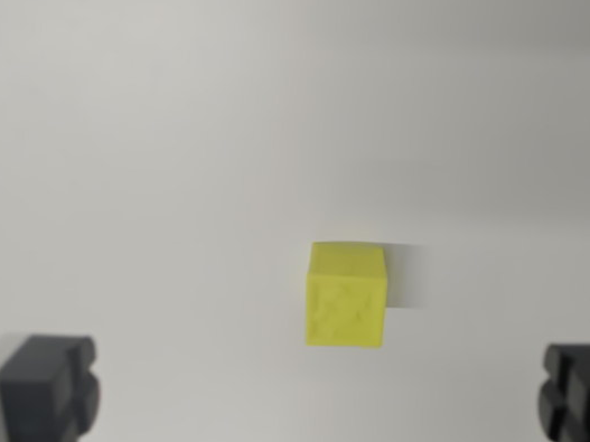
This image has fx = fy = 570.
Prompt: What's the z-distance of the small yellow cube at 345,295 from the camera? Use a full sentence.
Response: The distance from the camera to the small yellow cube at 345,295 is 15.2 in.

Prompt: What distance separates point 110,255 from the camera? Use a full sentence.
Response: From where the picture was taken, point 110,255 is about 17.7 in away.

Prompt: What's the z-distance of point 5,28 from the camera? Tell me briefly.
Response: The photo places point 5,28 at a depth of 15.5 in.

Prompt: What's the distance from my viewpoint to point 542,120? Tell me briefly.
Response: The photo places point 542,120 at a depth of 15.2 in.

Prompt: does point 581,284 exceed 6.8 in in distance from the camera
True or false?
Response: True

